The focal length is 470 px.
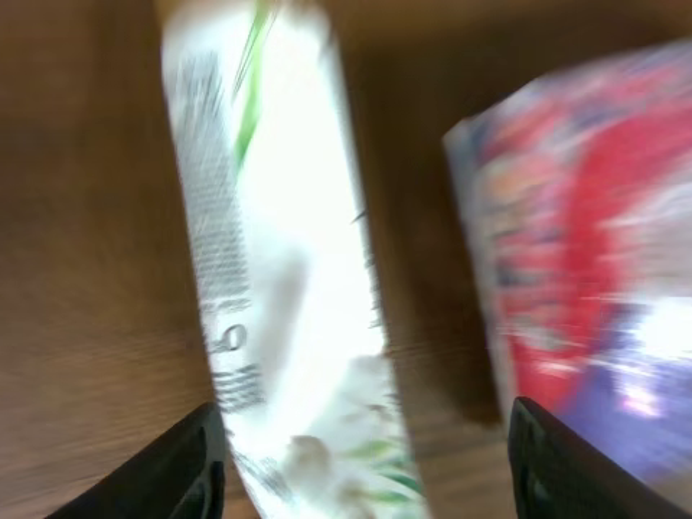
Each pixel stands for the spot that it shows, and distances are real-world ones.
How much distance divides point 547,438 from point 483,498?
11.7 cm

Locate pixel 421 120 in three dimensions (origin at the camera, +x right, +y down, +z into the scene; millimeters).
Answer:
(26, -48, 161)

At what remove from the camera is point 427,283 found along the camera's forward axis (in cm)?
16.4

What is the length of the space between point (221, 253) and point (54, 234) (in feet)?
0.250

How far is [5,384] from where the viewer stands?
0.494ft

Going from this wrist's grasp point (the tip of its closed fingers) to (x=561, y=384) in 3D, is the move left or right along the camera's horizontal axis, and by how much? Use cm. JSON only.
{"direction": "right", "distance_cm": 5.0}

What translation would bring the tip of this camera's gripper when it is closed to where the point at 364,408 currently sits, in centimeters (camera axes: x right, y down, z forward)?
(0.1, 0.5, 2.8)

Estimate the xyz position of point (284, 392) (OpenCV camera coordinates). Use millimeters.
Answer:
(-15, 32, 114)

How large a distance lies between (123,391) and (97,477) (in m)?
0.030

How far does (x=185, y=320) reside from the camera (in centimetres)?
15.6

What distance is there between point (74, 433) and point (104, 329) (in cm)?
3.5

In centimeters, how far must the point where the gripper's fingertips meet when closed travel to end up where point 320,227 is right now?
4.7

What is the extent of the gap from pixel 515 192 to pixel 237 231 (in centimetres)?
6.8

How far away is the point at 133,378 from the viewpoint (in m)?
0.155

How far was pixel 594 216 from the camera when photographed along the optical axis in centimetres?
11.0

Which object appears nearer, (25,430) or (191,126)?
(191,126)

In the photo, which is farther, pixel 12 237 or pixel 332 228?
pixel 12 237

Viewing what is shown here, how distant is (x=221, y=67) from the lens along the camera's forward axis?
0.103 metres

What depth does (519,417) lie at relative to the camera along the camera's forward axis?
8.3 cm

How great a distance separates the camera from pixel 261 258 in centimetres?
10.9

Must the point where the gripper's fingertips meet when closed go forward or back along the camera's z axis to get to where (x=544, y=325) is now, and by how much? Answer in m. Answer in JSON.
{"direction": "forward", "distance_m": 0.020}

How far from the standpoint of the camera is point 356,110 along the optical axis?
0.158 metres

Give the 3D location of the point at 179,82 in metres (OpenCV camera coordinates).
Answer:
(-0.037, -0.039, 0.105)

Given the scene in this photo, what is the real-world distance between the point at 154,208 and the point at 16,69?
57mm

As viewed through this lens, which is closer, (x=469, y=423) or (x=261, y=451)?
(x=261, y=451)
